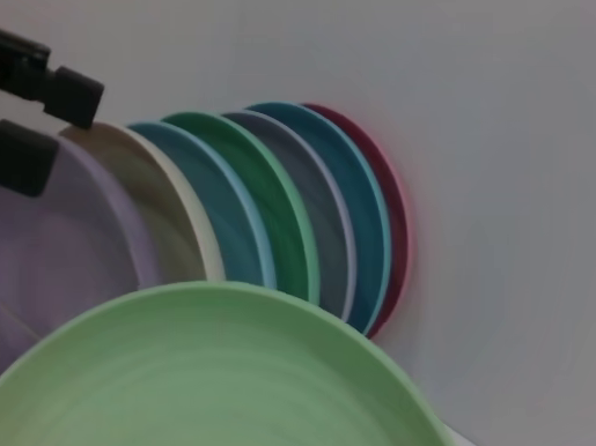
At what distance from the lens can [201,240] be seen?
1.128 ft

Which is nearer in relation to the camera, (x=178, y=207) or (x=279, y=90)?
(x=178, y=207)

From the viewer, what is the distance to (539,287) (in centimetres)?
43.6

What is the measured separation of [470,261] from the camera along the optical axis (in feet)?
1.530

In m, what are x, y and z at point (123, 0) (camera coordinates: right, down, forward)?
(-0.167, -0.213, 0.682)

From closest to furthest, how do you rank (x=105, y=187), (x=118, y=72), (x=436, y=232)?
1. (x=105, y=187)
2. (x=436, y=232)
3. (x=118, y=72)

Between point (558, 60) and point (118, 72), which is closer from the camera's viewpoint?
point (558, 60)

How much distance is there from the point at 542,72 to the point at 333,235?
15.5 cm

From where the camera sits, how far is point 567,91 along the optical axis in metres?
0.389

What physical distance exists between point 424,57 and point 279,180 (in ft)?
0.430

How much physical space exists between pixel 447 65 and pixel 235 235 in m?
0.174

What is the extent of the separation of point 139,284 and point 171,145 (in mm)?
136

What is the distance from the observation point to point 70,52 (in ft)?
2.529

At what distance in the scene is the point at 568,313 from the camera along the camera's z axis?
42.7 centimetres

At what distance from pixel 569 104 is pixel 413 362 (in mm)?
229

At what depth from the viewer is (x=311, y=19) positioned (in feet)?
1.687

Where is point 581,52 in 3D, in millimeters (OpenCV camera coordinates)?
(152, -91, 376)

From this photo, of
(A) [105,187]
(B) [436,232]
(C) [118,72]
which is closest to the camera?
(A) [105,187]

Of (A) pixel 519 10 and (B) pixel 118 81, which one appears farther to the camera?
(B) pixel 118 81

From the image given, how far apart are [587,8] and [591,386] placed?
0.731ft

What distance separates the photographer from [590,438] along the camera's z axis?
0.437m

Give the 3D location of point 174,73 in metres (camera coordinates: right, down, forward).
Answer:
(-0.115, -0.140, 0.660)

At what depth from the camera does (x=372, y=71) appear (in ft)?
1.585
